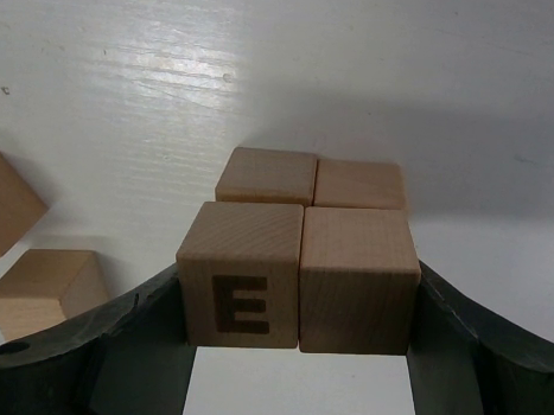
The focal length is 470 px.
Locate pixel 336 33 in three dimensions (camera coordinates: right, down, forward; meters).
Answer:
(0.018, -0.054, 0.142)

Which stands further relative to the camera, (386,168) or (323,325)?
(386,168)

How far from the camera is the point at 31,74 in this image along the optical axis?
16.2 cm

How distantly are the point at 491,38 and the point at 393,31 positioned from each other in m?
0.030

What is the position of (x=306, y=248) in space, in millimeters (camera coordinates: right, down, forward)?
(8, 11, 122)

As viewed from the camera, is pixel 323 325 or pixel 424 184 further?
pixel 424 184

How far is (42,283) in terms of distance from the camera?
0.185 m

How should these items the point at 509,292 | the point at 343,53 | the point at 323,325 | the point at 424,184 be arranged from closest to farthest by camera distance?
the point at 323,325 < the point at 343,53 < the point at 424,184 < the point at 509,292

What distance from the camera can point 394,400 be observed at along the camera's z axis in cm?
23.2

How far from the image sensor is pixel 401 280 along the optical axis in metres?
0.116

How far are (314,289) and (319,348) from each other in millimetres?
20

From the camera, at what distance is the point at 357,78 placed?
0.488ft

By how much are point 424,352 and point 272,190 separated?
0.064 metres

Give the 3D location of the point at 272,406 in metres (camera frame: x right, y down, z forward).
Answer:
(-0.002, 0.104, 0.244)

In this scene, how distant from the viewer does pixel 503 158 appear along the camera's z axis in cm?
15.7

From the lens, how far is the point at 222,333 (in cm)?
12.9

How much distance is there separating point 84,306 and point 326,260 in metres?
0.120

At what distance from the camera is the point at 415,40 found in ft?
0.460

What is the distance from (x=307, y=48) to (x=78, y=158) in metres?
0.094

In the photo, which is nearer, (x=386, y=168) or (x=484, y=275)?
(x=386, y=168)

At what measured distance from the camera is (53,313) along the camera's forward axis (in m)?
0.181

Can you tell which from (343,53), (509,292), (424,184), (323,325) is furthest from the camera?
(509,292)
